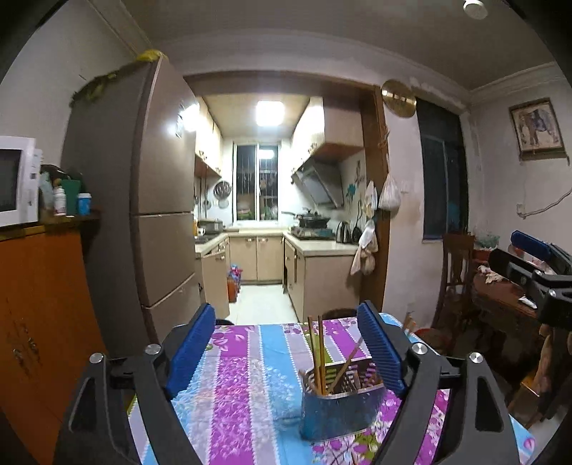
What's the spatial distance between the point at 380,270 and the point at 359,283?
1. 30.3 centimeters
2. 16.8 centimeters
1
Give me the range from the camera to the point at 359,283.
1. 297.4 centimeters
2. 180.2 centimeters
2
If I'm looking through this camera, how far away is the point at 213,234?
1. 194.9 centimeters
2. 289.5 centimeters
2
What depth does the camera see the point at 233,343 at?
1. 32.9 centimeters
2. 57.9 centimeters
2
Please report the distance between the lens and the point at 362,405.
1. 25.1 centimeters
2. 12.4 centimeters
1
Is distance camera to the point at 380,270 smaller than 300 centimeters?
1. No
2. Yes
2
